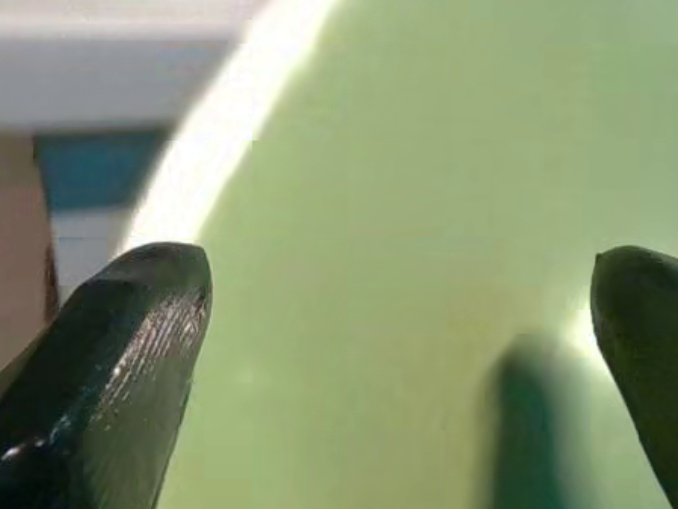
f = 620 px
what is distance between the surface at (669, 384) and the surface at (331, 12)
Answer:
Approx. 98 millimeters.
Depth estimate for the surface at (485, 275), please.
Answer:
Approx. 121 millimeters.
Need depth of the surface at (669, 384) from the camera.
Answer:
Approx. 80 millimeters.
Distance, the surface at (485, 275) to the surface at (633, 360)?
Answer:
Approx. 36 millimeters.
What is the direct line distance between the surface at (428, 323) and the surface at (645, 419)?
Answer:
Approx. 40 millimeters.
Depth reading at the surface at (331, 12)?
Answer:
Approx. 132 millimeters.
